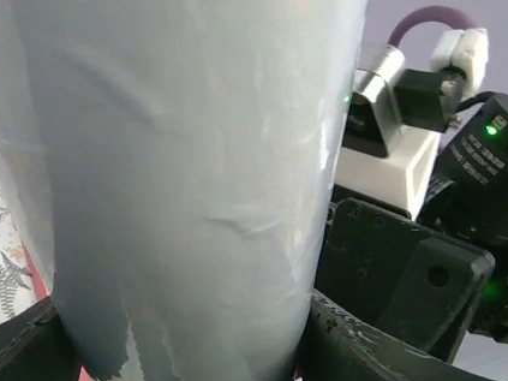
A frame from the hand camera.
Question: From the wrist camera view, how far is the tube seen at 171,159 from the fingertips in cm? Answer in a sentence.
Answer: Measured from the fingertips, the tube seen at 171,159 is 8.9 cm away.

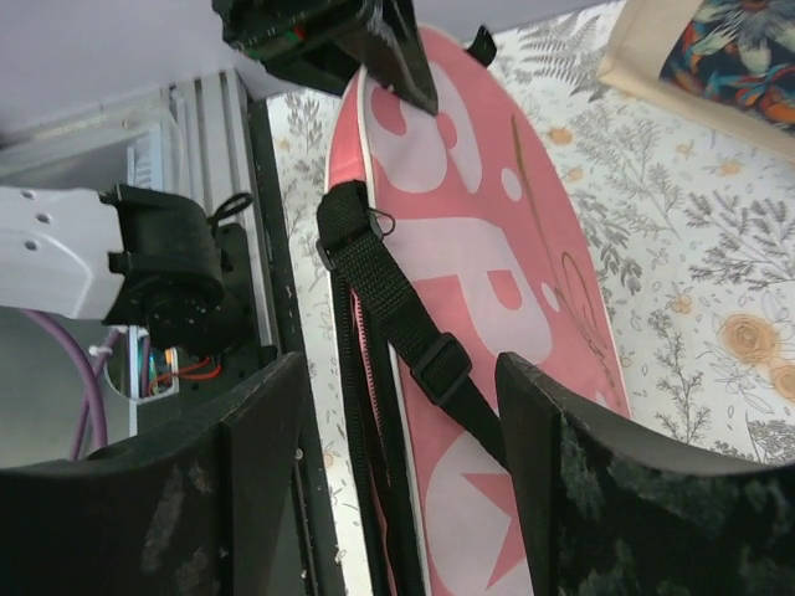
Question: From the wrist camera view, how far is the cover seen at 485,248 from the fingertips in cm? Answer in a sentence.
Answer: Measured from the fingertips, the cover seen at 485,248 is 9.4 cm away.

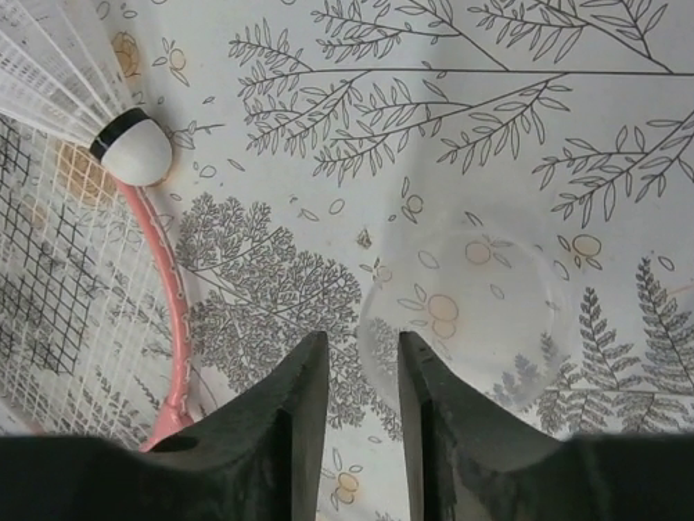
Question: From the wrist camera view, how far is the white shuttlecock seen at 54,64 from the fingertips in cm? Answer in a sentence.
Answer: Measured from the fingertips, the white shuttlecock seen at 54,64 is 14.8 cm away.

